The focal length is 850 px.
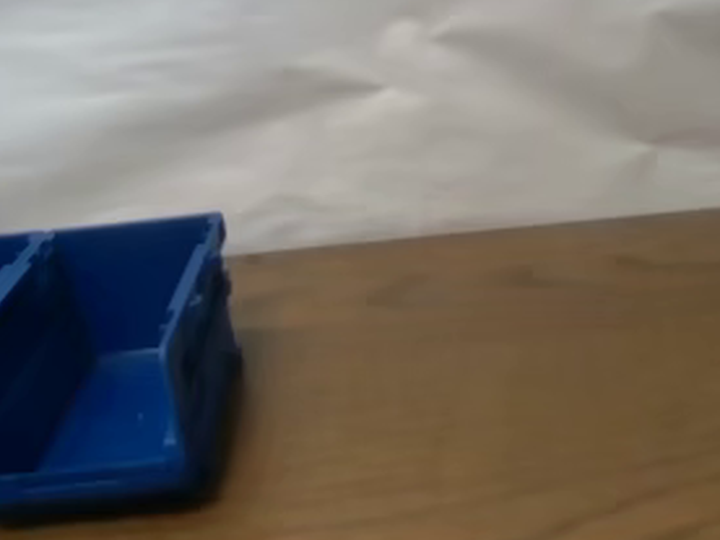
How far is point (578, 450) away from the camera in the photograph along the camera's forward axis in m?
0.39

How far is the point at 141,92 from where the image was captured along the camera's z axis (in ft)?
1.89

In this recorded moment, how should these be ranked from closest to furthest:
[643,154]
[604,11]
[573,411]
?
[573,411], [604,11], [643,154]

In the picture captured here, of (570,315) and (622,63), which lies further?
(622,63)

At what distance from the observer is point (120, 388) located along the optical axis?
1.568ft

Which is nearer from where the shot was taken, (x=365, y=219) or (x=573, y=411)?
(x=573, y=411)

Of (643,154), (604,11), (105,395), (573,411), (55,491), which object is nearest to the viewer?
(55,491)

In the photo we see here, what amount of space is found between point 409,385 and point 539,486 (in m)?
0.11

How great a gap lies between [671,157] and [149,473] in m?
0.43

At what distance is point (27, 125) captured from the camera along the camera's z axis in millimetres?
587

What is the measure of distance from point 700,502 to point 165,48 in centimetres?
42.0

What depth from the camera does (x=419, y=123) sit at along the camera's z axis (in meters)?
0.58

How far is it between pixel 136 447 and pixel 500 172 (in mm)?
315

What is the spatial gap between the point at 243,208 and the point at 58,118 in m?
0.13

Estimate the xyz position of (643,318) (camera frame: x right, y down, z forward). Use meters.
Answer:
(0.167, 0.028, 0.487)

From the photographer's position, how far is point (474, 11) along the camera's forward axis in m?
0.55

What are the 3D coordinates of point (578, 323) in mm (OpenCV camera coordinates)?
(129, 31, 490)

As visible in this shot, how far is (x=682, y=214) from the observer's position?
0.62 metres

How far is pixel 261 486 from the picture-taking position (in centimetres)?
39.2

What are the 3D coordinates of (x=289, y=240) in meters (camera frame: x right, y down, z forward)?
(-0.049, -0.021, 0.623)

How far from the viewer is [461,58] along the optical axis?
1.855 ft

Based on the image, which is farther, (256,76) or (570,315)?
(256,76)

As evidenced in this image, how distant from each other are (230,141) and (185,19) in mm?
81
